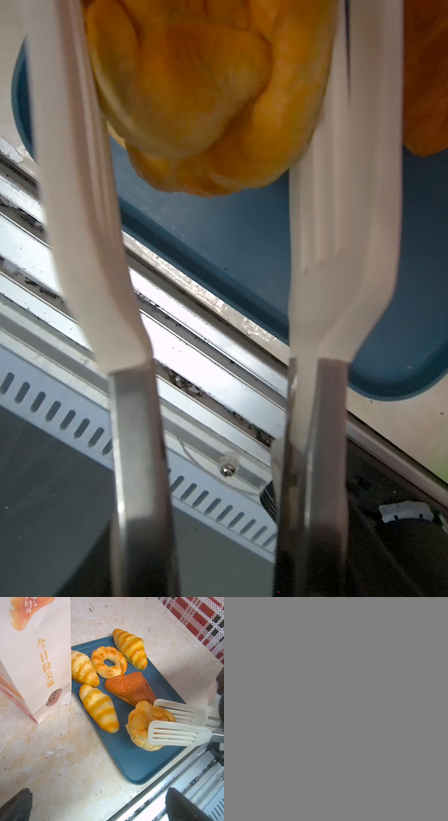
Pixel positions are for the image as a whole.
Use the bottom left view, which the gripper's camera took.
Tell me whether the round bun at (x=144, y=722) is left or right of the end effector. right
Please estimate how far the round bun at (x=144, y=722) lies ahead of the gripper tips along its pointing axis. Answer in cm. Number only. 14.9
